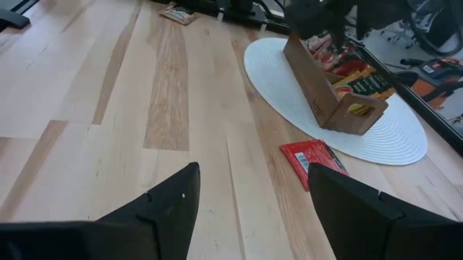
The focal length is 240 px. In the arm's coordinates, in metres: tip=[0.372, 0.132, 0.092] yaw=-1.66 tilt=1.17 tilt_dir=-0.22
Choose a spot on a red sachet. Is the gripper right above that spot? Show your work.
Red sachet: at (304, 152)
Going straight down, the gripper lands at: (202, 250)
Offset right in the picture ≈ 0.116 m
Offset up in the picture ≈ 0.125 m
Picture right, in the arm's axes = (cos(yaw), sin(yaw)) = (cos(-1.66), sin(-1.66)) = (-0.089, -0.996)
Picture up, in the arm's axes = (-sin(yaw), cos(yaw)) = (0.996, -0.089)
Move = offset right × picture right + offset up × picture up = 0.116 × (-0.089, -0.996) + 0.125 × (0.996, -0.089) = (0.114, -0.127) m
New position = tip + move = (0.372, 0.132) + (0.114, -0.127) = (0.486, 0.005) m
Distance to move = √(0.114² + (-0.127)²) = 0.171 m
Lined up (within 0.02 m)? 0.171 ≥ 0.02, so no
